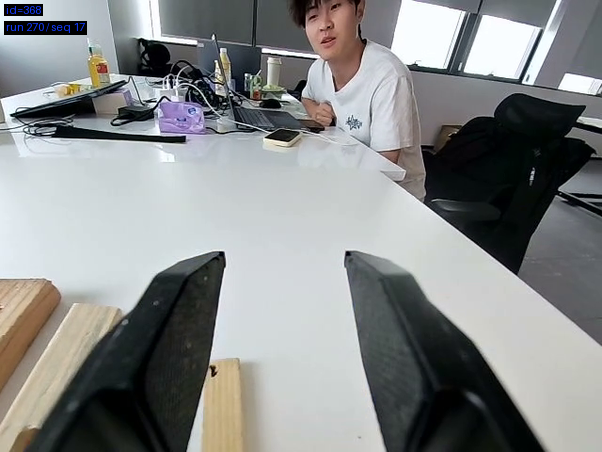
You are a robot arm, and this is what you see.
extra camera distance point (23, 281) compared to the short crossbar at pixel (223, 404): 0.054 m
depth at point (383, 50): 0.836 m
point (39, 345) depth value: 0.199 m
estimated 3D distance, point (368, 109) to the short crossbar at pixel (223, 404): 0.882 m
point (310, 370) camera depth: 0.198 m
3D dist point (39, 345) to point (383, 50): 0.999 m
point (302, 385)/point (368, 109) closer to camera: point (302, 385)
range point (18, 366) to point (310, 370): 0.192 m
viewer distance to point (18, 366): 0.183 m
